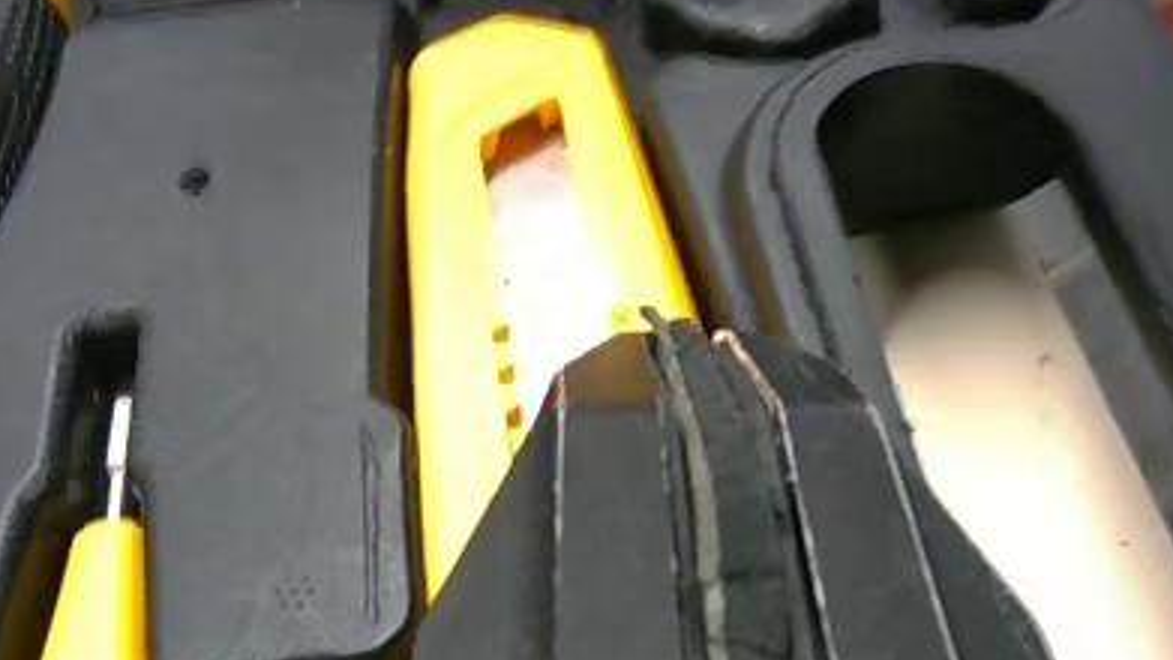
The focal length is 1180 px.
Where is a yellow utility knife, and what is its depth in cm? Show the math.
Position in the image: (553, 220)
Opposite edges: (411, 308), (690, 297)
Apparent size = sqrt((690 - 411)^2 + (308 - 297)^2) = 279 px
Real size ≈ 2.8 cm
Depth = focal length * real size / apparent size = 1180 * 2.8 / 279 = 11.8 cm
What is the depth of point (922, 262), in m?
0.137
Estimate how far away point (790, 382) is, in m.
0.081
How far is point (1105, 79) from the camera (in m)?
0.119
